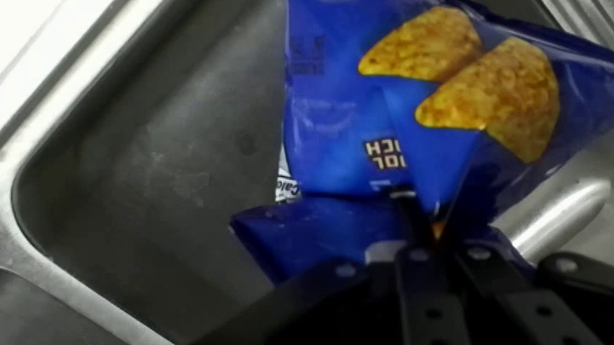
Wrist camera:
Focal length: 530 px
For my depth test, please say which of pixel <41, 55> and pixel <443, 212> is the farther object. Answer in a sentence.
Looking at pixel <41, 55> and pixel <443, 212>, the one further back is pixel <41, 55>.
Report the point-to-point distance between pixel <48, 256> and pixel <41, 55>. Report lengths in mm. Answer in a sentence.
The vector from pixel <48, 256> to pixel <41, 55> has a length of 143 mm.
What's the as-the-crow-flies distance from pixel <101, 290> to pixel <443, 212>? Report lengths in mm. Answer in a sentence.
A straight line from pixel <101, 290> to pixel <443, 212> would be 324 mm long.
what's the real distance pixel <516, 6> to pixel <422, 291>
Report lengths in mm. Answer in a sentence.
The straight-line distance between pixel <516, 6> and pixel <422, 291> is 316 mm.
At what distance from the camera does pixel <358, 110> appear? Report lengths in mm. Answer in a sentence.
The depth of pixel <358, 110> is 149 mm.
